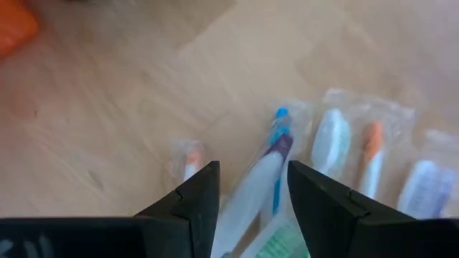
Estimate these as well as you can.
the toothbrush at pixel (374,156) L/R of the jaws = right
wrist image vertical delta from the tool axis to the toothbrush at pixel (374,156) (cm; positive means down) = -0.3
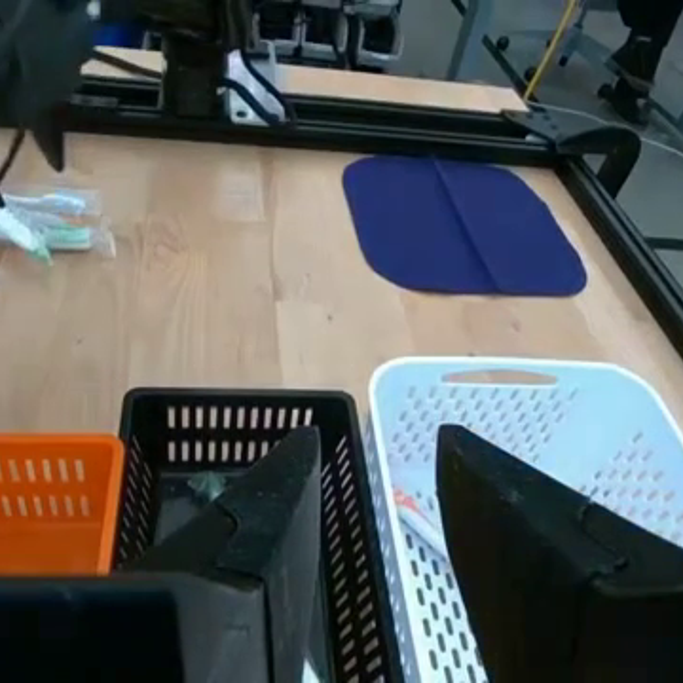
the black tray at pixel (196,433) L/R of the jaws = left
